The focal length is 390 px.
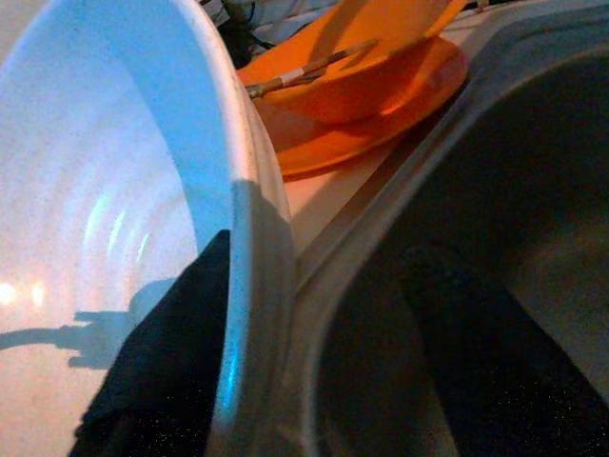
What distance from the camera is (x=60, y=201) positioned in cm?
15.5

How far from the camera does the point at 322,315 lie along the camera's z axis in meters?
0.19

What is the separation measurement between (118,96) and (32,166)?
0.155 feet

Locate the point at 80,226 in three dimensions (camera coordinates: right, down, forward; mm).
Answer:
(-93, 0, 157)

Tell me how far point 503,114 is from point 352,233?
5.88 inches

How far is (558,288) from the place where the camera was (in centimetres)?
32.0

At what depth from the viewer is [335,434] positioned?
15.9 cm

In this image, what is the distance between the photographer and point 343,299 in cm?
20.0

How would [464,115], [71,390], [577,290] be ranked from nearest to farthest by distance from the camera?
[71,390] < [464,115] < [577,290]

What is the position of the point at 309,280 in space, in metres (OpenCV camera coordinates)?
(0.003, 0.030, 0.211)

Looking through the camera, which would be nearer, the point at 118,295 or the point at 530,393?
the point at 530,393

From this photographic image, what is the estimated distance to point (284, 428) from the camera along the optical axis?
15.8 cm

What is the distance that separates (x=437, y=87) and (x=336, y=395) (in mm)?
224

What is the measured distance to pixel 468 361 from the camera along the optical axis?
0.07 metres

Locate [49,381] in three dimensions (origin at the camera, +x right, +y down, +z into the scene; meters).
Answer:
(-0.096, 0.059, 0.144)

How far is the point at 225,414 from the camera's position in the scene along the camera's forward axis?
5.5 cm

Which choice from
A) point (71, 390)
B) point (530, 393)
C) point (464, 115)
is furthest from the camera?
point (464, 115)

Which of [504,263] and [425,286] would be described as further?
[504,263]

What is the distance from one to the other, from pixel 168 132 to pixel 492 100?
0.23 m

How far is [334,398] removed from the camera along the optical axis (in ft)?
0.56

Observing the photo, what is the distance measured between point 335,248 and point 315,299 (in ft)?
0.12

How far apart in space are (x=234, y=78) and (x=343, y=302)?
152mm
